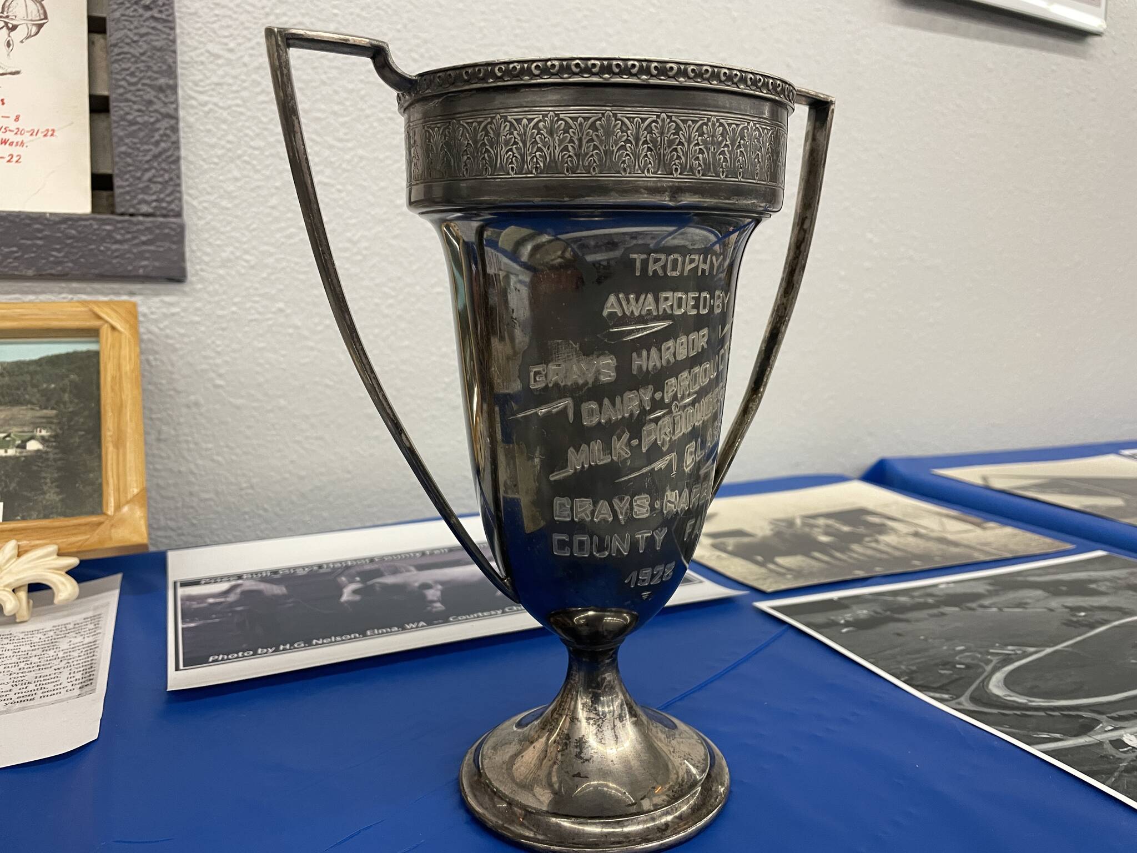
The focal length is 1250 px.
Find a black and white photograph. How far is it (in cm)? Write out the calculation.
Pixel: (337, 602)
Endpoints: (173, 615), (732, 593)
Size in pixels = √((732 - 173)² + (615 - 593)²) = 559 px
Actual size ≈ 27.7 cm
Distance from the camera = focal length × actual size / size in pixels = 1250 × 27.7 / 559 = 61.9 cm
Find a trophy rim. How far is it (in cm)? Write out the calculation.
Pixel: (596, 76)
Endpoints: (415, 76), (794, 86)
Size in pixels = √((794 - 415)² + (86 - 76)²) = 379 px
Actual size ≈ 11.5 cm
Distance from the camera = focal length × actual size / size in pixels = 1250 × 11.5 / 379 = 37.9 cm
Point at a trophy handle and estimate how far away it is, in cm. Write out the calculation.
Pixel: (324, 249)
Endpoints: (292, 31), (506, 595)
Size in pixels = √((506 - 292)² + (595 - 31)²) = 603 px
Actual size ≈ 19.6 cm
Distance from the camera = focal length × actual size / size in pixels = 1250 × 19.6 / 603 = 40.6 cm
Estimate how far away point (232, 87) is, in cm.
73.3
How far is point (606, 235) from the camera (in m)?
0.40
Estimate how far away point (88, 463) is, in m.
0.66
